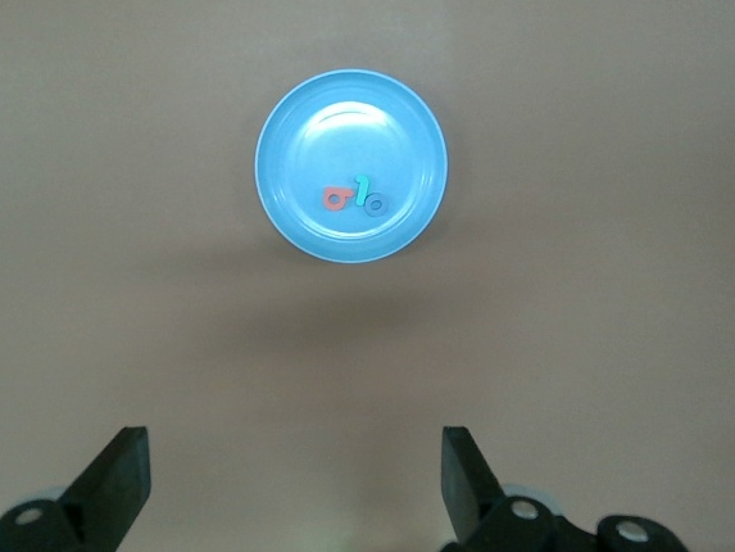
In the wrist camera image, pointing straight at the blue plate at (x=350, y=129) requires the gripper to move up.
Looking down the gripper's axis, the fingertips are behind the blue plate at (x=350, y=129) by 37.1 centimeters.
Taken left-right from the claw, the blue plate at (x=350, y=129) is located 3.3 centimeters to the right.
